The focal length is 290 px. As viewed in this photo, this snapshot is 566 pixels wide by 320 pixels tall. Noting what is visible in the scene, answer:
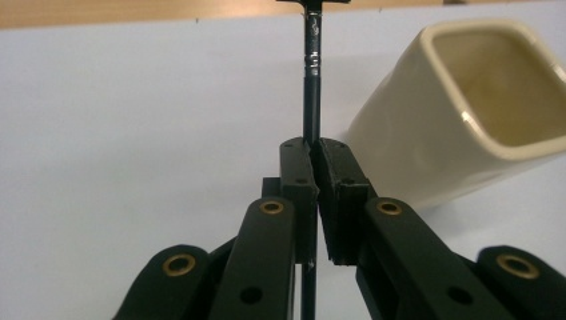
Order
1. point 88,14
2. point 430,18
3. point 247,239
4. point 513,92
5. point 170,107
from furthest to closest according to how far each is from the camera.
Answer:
point 430,18, point 88,14, point 170,107, point 513,92, point 247,239

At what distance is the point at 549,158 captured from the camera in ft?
0.440

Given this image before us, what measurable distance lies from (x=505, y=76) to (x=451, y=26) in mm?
56

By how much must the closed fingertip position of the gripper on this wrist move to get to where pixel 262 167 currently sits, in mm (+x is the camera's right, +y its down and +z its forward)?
(-26, 3, 107)

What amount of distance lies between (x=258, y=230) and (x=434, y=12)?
38.7cm

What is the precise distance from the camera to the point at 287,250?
6.0 centimetres

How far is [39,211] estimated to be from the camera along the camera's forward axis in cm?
17.9

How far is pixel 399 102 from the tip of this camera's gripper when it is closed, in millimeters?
82

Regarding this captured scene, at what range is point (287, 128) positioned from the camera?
0.237 metres

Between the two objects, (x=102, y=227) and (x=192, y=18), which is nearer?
(x=102, y=227)

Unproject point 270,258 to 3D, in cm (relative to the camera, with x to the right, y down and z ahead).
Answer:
(-0.3, 2.0, 5.8)

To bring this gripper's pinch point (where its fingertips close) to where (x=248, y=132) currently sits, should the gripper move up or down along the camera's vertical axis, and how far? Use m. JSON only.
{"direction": "up", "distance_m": 0.024}

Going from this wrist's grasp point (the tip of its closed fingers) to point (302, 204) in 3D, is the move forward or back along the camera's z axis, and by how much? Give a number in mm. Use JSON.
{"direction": "back", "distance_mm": 30}

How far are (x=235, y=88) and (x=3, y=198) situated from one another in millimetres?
171

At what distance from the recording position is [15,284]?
16.1 cm

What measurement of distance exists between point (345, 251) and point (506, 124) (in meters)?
0.169

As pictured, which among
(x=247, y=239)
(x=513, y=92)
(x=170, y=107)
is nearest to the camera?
(x=247, y=239)

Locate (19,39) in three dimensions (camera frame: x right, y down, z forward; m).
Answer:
(-0.207, -0.095, 0.226)

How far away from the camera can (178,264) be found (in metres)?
0.061

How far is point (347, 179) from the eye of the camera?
0.083 m

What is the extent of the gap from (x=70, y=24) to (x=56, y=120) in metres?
0.116

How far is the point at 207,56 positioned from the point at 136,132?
9.1 cm

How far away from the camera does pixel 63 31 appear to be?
0.778 ft

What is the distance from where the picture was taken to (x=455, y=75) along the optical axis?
0.194m

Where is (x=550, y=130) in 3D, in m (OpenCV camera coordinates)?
(0.148, -0.017, 0.159)

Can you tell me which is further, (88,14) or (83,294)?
(88,14)

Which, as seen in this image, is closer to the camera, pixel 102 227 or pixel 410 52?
pixel 410 52
